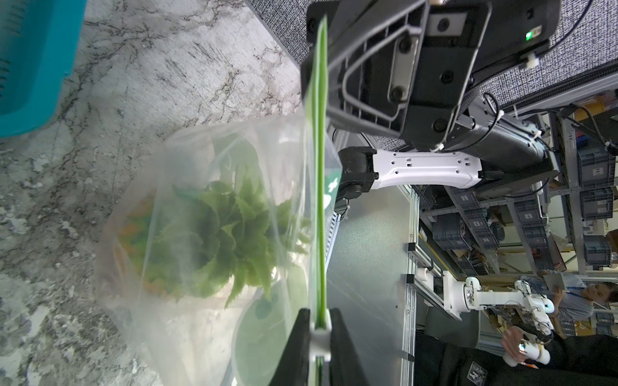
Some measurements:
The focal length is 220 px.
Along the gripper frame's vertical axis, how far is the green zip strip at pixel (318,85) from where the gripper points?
3.4 in up.
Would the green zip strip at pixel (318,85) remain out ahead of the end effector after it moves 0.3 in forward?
Yep.
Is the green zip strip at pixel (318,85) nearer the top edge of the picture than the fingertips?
Yep.
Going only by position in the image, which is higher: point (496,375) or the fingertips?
The fingertips.
